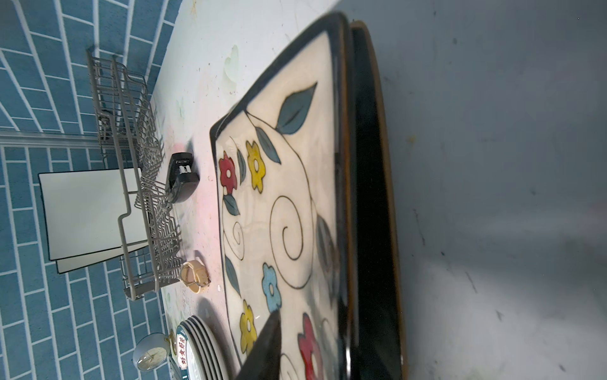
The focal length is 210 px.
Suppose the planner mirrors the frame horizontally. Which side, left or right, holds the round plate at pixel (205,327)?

Right

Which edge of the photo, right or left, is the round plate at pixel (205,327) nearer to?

Left

